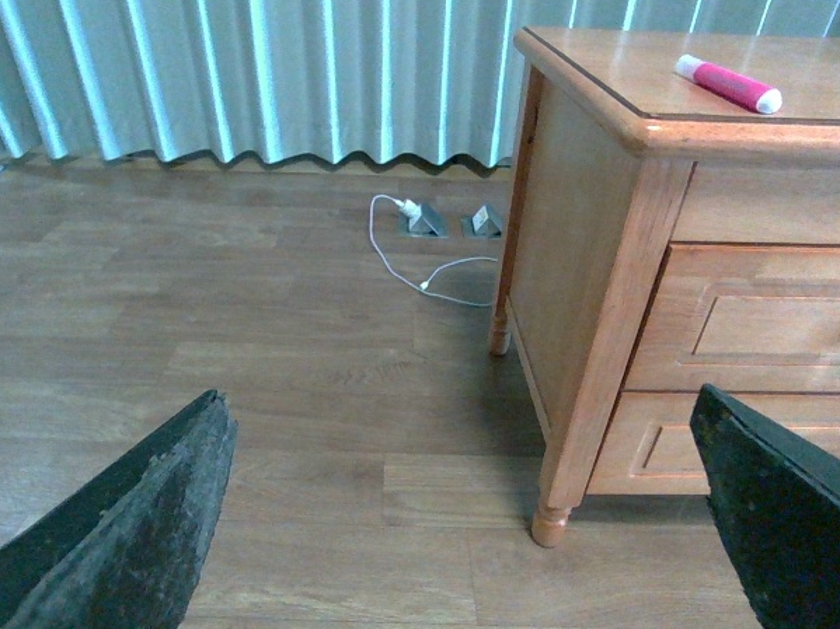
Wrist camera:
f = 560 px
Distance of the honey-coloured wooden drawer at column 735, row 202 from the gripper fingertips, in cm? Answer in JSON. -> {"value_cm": 39.1}
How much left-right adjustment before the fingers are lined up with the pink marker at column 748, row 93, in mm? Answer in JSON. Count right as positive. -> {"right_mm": 231}
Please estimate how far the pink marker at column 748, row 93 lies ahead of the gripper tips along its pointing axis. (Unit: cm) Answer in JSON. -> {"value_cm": 32.4}
